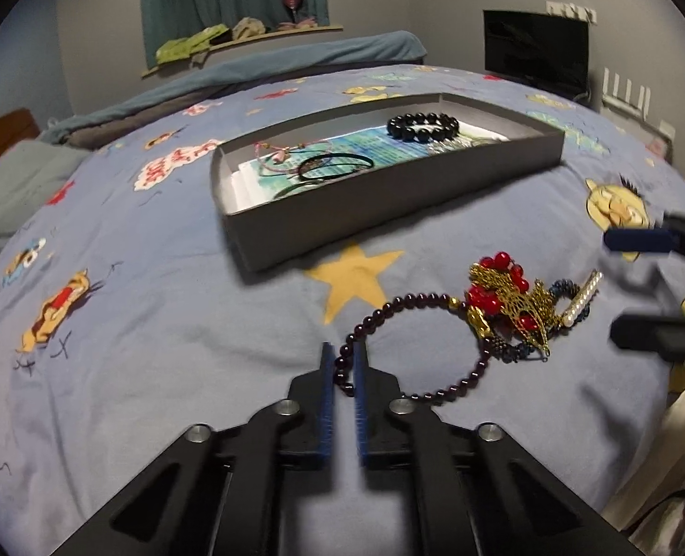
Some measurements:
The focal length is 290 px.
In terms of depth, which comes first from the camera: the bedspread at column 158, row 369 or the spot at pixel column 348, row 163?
bedspread at column 158, row 369
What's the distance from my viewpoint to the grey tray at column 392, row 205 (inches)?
6.2
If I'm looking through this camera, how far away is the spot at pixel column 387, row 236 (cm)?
15.6
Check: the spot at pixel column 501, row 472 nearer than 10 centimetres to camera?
Yes.
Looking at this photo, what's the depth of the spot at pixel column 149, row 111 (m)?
0.793
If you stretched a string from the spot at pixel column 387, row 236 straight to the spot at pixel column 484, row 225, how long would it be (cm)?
6.0
